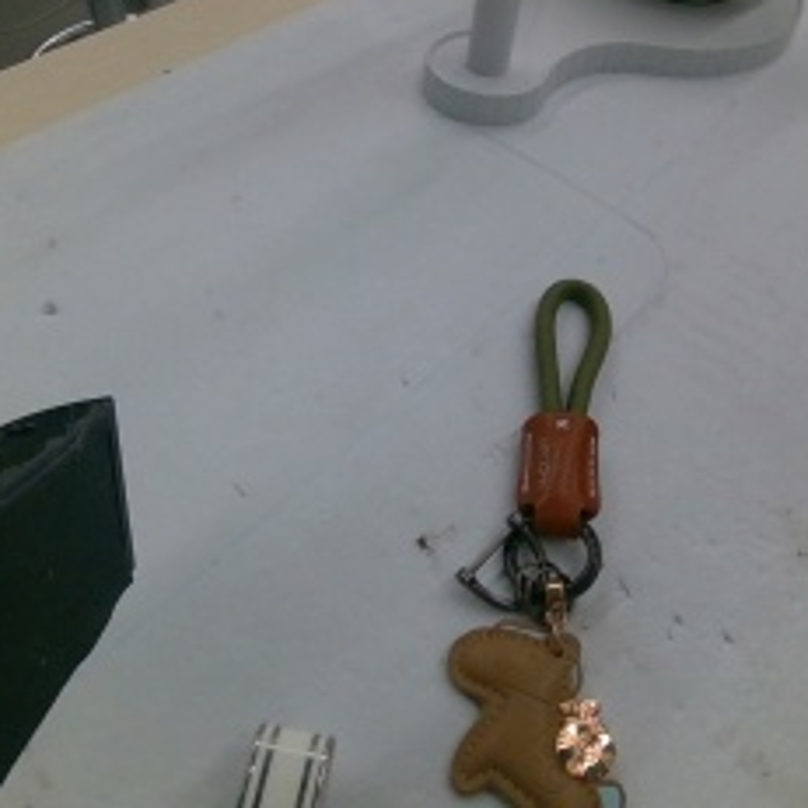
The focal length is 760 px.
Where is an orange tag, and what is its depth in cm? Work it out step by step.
Position in the image: (557, 501)
Opposite edges: (522, 475), (596, 475)
Size in pixels = 596 − 522 = 74 px
Physical size ≈ 2.2 cm
Distance = focal length × physical size ÷ size in pixels = 760 × 2.2 ÷ 74 = 22.6 cm
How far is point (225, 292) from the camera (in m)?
0.275
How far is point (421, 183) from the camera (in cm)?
31.8
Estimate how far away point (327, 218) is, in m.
0.301
